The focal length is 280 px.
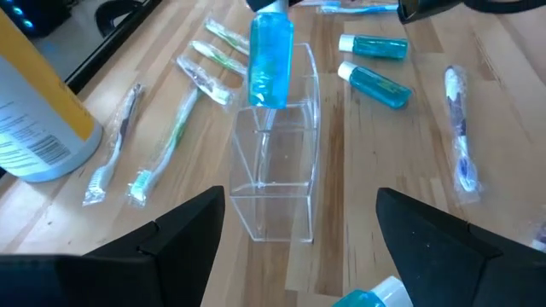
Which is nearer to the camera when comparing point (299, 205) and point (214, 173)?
point (299, 205)

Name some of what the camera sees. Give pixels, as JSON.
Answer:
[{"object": "clear toothbrushing station", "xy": [279, 162]}]

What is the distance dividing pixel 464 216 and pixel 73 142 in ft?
1.33

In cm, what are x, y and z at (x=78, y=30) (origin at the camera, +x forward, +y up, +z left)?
(253.8, 116.7, 182.2)

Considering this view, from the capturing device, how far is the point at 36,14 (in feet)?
8.16

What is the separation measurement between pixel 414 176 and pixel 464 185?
0.04 meters

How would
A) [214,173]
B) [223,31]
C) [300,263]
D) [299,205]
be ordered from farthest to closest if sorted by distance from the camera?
[223,31] → [214,173] → [299,205] → [300,263]

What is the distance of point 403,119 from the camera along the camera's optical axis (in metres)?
0.31

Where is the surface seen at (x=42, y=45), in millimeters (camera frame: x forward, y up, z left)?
(2420, 976, 2061)

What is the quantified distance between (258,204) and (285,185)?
0.03m

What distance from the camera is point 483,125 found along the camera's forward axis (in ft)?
0.95

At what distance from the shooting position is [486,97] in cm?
31.4

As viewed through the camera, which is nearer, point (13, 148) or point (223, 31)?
point (13, 148)

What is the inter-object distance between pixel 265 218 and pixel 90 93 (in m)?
0.37

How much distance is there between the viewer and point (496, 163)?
0.853 feet

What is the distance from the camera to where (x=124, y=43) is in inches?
20.70

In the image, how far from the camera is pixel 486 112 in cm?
30.1

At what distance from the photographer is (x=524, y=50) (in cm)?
35.5
